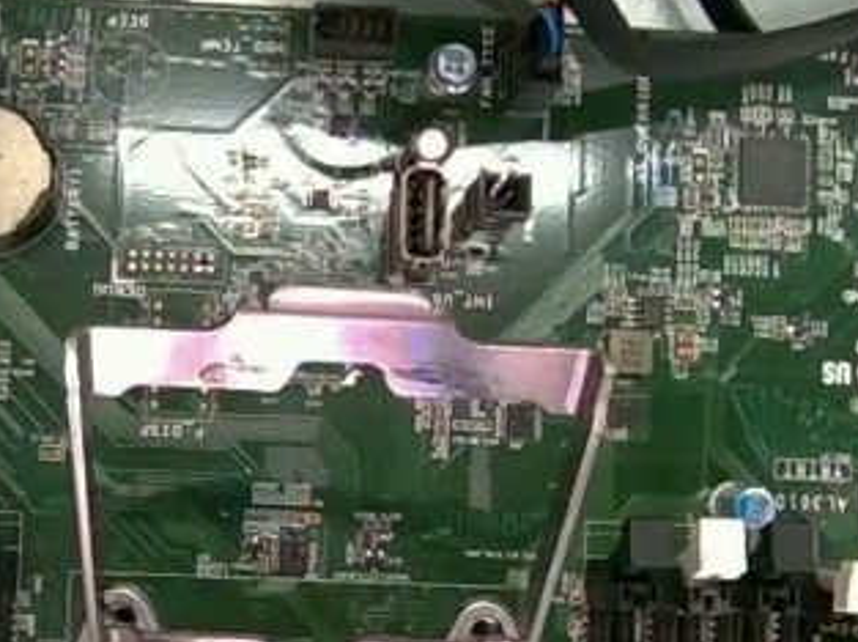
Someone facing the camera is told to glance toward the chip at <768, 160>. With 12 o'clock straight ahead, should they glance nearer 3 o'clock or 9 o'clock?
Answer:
9 o'clock.
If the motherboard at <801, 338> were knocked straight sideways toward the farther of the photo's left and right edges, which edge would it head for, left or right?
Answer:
Left.
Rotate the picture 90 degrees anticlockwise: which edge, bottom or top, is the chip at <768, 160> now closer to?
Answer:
Top.
